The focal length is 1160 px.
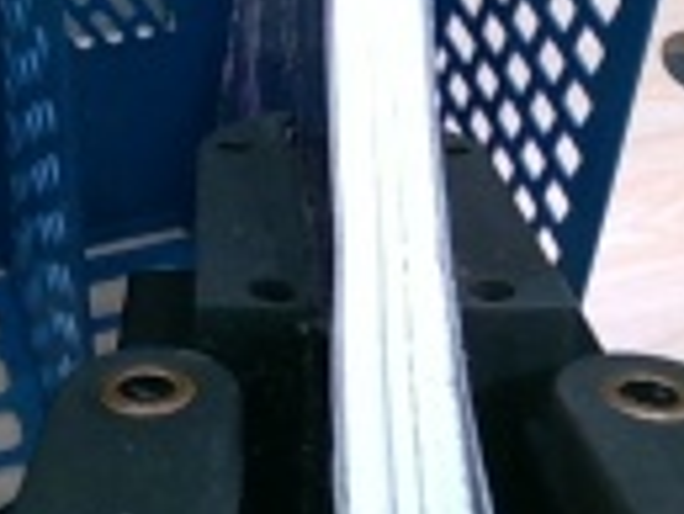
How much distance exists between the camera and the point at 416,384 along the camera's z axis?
7.2cm

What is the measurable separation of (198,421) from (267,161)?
0.040 metres

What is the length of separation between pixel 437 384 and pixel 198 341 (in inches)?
0.75

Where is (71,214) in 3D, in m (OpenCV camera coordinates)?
(-0.071, -0.011, 0.297)

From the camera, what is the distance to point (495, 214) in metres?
0.096

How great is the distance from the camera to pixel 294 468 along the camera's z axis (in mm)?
84

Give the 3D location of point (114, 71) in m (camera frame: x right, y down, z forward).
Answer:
(-0.083, -0.067, 0.409)

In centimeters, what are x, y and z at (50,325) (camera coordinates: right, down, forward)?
(-10.2, 2.4, 39.5)

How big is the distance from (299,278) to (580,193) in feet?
0.995

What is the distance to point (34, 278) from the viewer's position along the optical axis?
412mm

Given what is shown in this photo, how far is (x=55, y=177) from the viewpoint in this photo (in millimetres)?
308

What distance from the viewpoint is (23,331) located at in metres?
0.478

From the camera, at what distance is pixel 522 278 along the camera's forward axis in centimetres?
8.8

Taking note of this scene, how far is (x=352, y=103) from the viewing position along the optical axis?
81mm

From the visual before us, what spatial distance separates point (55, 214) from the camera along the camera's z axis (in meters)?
0.324

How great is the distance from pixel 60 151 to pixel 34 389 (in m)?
0.206

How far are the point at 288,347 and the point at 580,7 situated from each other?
11.53 inches
